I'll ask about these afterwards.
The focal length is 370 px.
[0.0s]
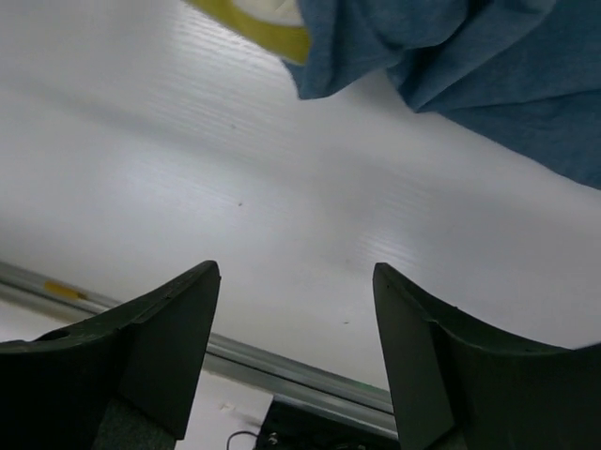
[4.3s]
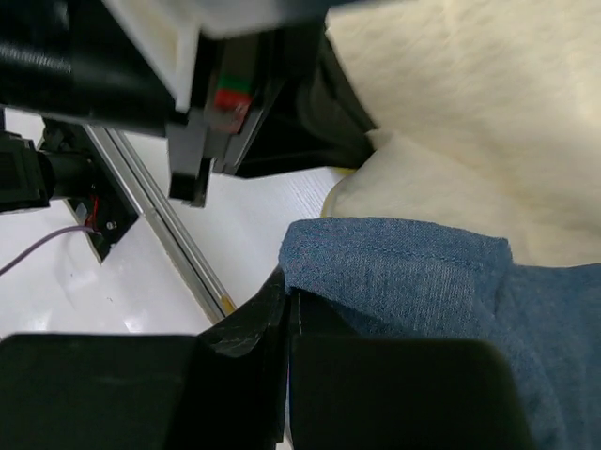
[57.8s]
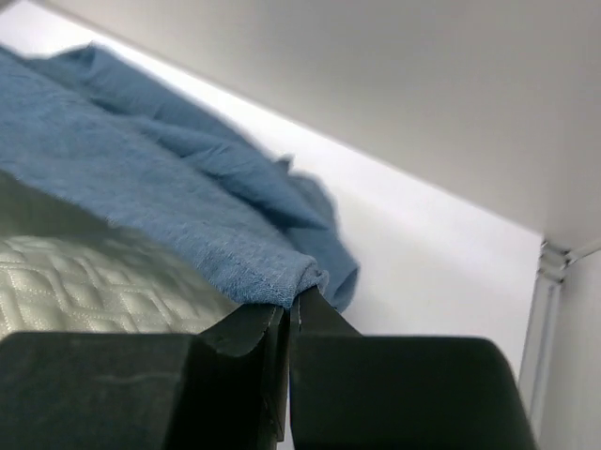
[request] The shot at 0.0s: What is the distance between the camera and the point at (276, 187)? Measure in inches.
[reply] 11.5in
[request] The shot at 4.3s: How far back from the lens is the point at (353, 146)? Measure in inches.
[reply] 6.5in
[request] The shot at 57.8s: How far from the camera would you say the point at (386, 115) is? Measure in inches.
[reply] 21.9in
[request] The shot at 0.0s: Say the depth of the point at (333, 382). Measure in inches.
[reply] 14.1in
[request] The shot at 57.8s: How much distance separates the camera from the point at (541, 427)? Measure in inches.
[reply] 19.7in
